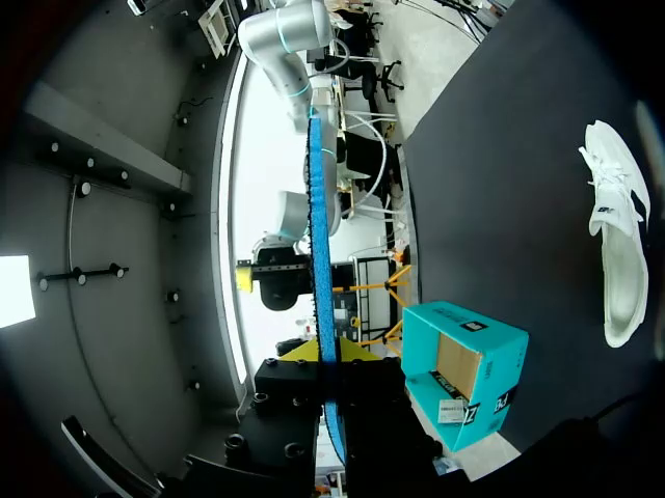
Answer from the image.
Of point (511, 244) and point (181, 338), which sits deeper in the scene? Use a full sentence.

Between point (511, 244) and point (181, 338), the one lying at greater depth is point (181, 338).

From this vantage point, how far off is point (218, 375)? Use a full sentence.

Point (218, 375) has a depth from the camera of 280cm.

Is it more than 200cm from the camera to point (194, 390)? Yes or no?

yes

How far would I have to move to get from point (511, 244) to point (211, 176) in a straight line? Use a full sentence.

As the crow flies, point (511, 244) to point (211, 176) is 343cm.

how far away is point (211, 176) from the camera in this shot
Use a full sentence.

The camera is separated from point (211, 176) by 277cm.

